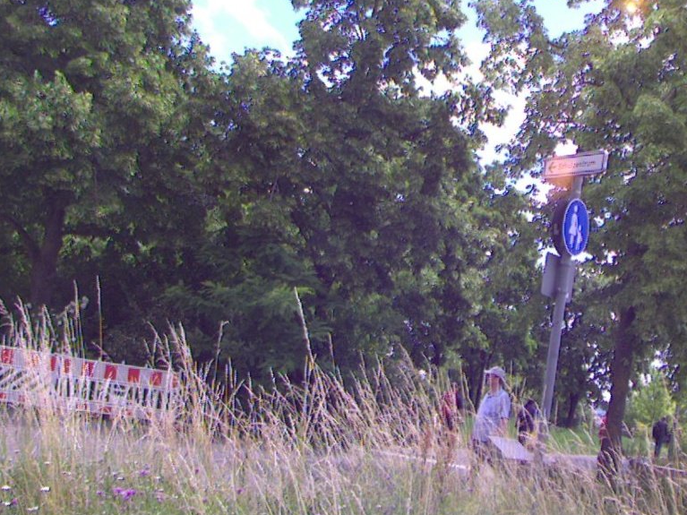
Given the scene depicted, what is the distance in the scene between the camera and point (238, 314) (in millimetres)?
20021

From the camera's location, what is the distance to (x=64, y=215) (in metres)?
19.6

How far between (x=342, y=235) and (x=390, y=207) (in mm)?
1113

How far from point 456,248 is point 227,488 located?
13.7m

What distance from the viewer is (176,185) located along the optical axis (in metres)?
17.8

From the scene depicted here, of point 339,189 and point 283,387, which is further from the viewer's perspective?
point 339,189

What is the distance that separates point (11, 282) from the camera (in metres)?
21.8

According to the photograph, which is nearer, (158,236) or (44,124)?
(44,124)

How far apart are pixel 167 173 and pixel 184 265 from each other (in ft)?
5.98

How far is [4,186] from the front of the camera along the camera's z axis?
16.8m

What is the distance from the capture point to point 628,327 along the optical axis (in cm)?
1600

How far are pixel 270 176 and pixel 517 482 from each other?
12.9 m

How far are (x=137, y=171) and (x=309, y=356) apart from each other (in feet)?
17.7

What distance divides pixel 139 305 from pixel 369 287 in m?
5.11

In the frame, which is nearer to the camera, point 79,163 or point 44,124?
point 44,124

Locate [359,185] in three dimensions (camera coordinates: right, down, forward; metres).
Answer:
(0.37, -1.37, 18.46)

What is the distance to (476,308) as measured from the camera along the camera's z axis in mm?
19785

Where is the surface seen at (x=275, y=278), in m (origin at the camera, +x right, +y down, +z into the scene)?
(-1.35, 0.44, 18.13)

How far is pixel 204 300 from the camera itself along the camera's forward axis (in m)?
18.4

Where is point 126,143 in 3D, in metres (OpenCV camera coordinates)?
(-3.95, -1.96, 17.28)

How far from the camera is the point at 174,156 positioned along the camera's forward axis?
60.1 feet

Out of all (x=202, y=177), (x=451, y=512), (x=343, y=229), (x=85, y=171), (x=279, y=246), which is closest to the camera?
(x=451, y=512)

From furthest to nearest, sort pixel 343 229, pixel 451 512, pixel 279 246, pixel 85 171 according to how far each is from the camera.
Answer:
pixel 343 229
pixel 279 246
pixel 85 171
pixel 451 512
